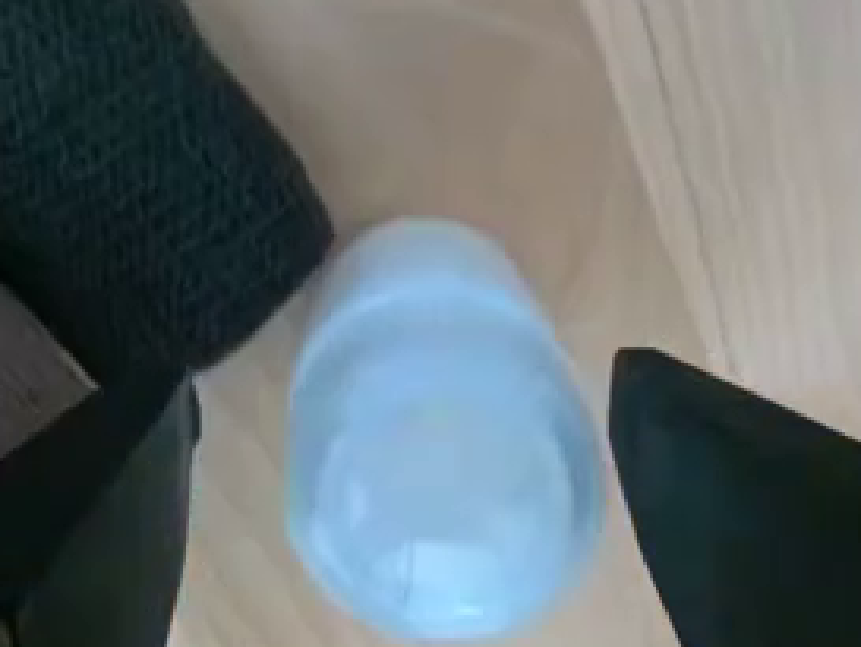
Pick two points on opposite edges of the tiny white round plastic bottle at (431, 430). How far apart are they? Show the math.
Actual size ≈ 3.3 cm
Opposite edges: (288, 430), (594, 430)
Size in the image = 594 - 288 = 306 px
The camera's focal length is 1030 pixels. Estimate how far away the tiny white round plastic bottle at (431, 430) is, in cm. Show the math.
Distance = focal length * actual size / size in the image = 1030 * 3.3 / 306 = 11.1 cm
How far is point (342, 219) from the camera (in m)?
0.153
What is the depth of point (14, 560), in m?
0.063
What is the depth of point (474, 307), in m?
0.121
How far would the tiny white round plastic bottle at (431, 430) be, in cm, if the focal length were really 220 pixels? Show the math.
Distance = focal length * actual size / size in the image = 220 * 3.3 / 306 = 2.4 cm
